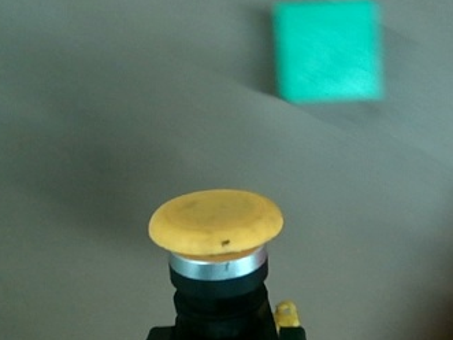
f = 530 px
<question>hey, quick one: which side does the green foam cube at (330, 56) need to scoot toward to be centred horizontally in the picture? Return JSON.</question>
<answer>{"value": "left"}</answer>
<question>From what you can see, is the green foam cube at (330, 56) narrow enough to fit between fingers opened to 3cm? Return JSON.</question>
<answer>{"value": false}</answer>
